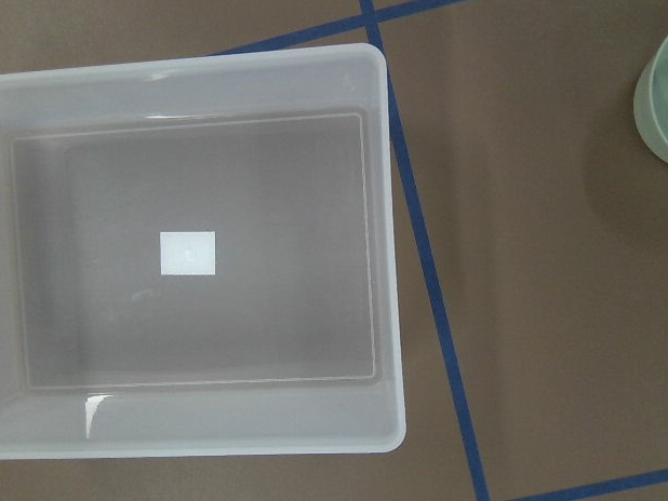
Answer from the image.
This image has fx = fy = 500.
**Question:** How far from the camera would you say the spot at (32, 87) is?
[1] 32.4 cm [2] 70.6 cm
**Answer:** [1] 32.4 cm

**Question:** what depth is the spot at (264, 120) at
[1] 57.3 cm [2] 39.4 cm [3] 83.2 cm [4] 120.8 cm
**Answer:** [2] 39.4 cm

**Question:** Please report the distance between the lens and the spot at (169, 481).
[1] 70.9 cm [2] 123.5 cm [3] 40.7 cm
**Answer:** [3] 40.7 cm

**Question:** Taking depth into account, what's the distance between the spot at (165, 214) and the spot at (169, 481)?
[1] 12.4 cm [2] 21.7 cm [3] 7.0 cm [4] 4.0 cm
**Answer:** [2] 21.7 cm

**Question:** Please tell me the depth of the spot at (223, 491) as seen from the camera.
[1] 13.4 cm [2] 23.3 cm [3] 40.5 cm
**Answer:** [3] 40.5 cm

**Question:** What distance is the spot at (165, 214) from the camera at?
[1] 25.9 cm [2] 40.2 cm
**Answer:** [2] 40.2 cm

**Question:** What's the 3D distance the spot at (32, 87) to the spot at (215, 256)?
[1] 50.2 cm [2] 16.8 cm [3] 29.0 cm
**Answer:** [2] 16.8 cm

